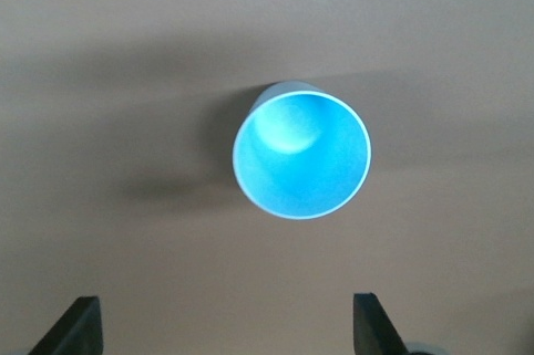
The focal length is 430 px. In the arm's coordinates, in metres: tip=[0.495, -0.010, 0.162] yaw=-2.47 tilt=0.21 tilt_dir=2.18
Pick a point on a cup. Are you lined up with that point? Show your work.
Cup: at (303, 150)
Where the gripper would land: (243, 153)
Offset right in the picture ≈ 0.043 m
Offset up in the picture ≈ 0.003 m
Picture right, in the arm's axes = (cos(yaw), sin(yaw)) = (cos(-2.47), sin(-2.47)) = (-0.783, -0.622)
Picture up, in the arm's axes = (-sin(yaw), cos(yaw)) = (0.622, -0.783)
Move = offset right × picture right + offset up × picture up = 0.043 × (-0.783, -0.622) + 0.003 × (0.622, -0.783) = (-0.032, -0.029) m
New position = tip + move = (0.495, -0.010) + (-0.032, -0.029) = (0.463, -0.039) m
Length of the move = √((-0.032)² + (-0.029)²) = 0.043 m
Lined up (within 0.02 m)? 0.043 ≥ 0.02, so no
